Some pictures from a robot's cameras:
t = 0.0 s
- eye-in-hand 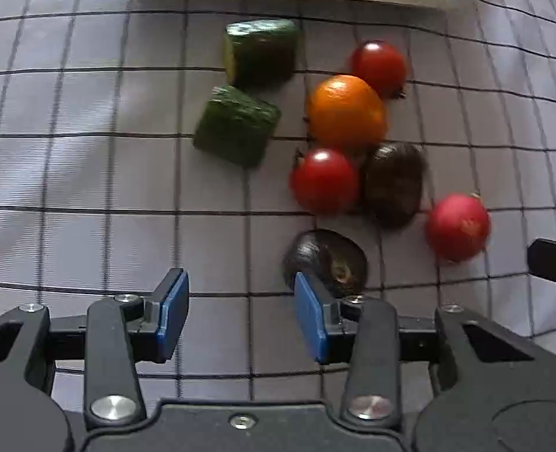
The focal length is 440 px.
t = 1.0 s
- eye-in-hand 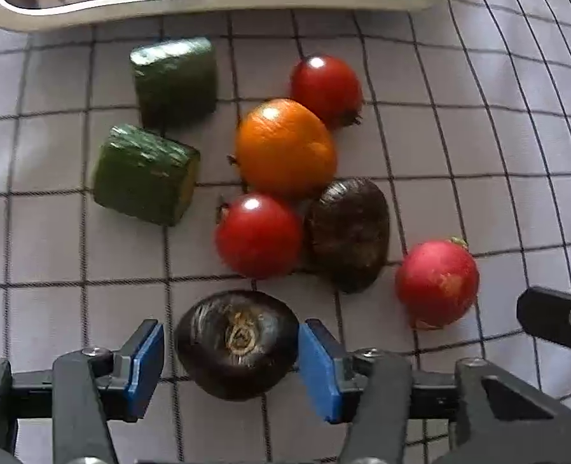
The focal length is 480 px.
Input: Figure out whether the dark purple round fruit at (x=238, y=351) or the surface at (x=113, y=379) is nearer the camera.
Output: surface at (x=113, y=379)
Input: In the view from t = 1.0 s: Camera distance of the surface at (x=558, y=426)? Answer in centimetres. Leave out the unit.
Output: 6.8
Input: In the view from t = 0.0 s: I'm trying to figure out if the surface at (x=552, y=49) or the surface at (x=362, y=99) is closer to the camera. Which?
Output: surface at (x=362, y=99)
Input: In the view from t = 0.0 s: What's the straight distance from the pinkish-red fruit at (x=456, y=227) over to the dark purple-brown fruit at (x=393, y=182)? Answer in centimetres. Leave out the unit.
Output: 4.0
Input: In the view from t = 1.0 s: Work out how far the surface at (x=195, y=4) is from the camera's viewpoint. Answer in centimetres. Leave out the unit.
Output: 19.3
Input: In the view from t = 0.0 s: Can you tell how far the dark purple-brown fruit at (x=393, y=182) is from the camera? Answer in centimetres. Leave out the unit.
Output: 21.2
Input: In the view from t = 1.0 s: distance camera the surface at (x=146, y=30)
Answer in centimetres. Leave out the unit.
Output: 22.3
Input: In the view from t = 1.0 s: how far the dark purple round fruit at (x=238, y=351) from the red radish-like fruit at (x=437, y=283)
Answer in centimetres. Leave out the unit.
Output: 8.2
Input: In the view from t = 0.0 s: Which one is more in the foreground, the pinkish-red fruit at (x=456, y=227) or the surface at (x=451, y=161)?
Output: pinkish-red fruit at (x=456, y=227)
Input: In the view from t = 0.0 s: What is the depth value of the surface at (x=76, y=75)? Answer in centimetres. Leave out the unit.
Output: 21.8
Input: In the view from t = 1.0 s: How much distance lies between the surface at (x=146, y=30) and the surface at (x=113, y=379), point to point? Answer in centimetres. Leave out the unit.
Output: 18.8
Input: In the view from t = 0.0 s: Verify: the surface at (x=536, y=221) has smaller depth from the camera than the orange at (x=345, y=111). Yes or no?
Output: no
